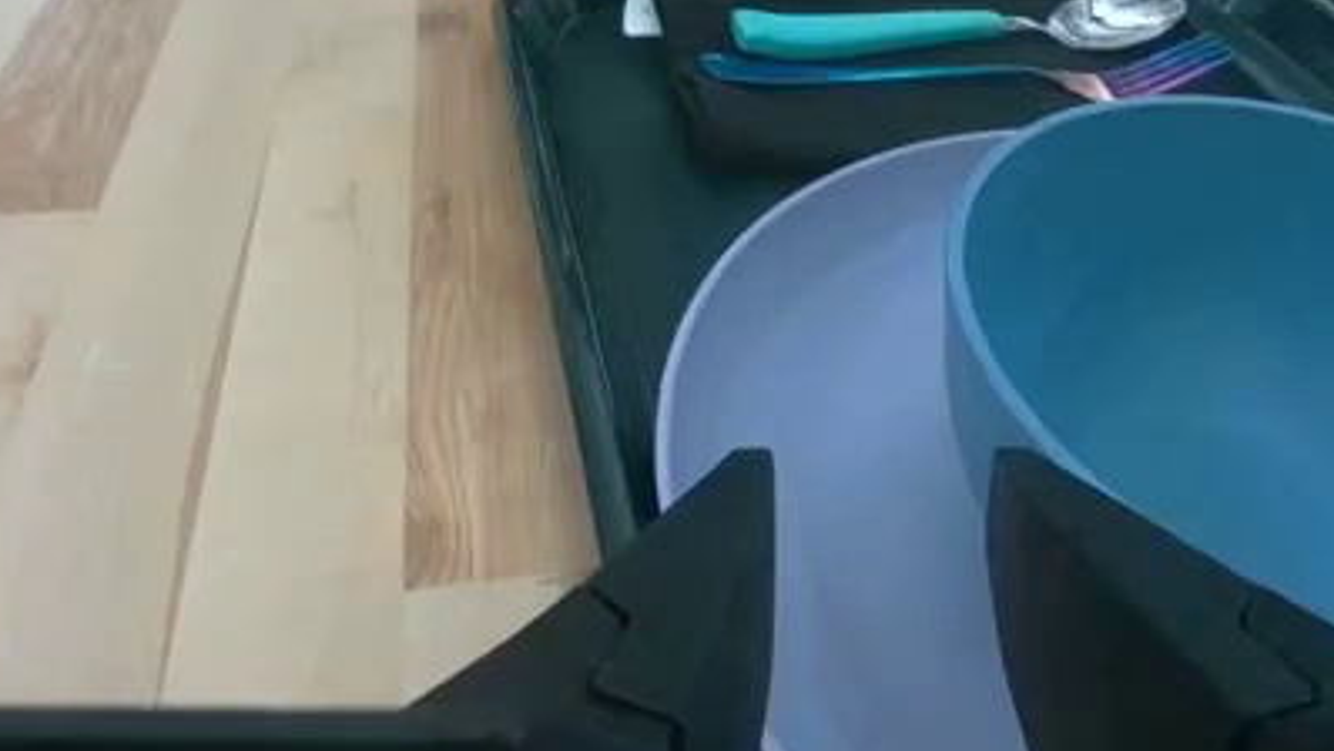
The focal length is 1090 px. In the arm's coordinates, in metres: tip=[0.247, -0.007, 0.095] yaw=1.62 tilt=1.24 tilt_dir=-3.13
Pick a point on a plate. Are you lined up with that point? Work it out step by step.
Plate: pixel (809, 464)
Spot straight below the gripper: below the image
Offset right in the image ≈ 0.010 m
Offset up in the image ≈ 0.105 m
Image right, in the arm's axes = (cos(yaw), sin(yaw)) = (cos(1.62), sin(1.62)) = (-0.049, 0.999)
Image up, in the arm's axes = (-sin(yaw), cos(yaw)) = (-0.999, -0.049)
Move = offset right × image right + offset up × image up = 0.010 × (-0.049, 0.999) + 0.105 × (-0.999, -0.049) = (-0.105, 0.005) m
New position = tip + move = (0.247, -0.007) + (-0.105, 0.005) = (0.142, -0.002) m
Length of the move = √((-0.105)² + 0.005²) = 0.105 m
Lined up (within 0.02 m)? 0.105 ≥ 0.02, so no
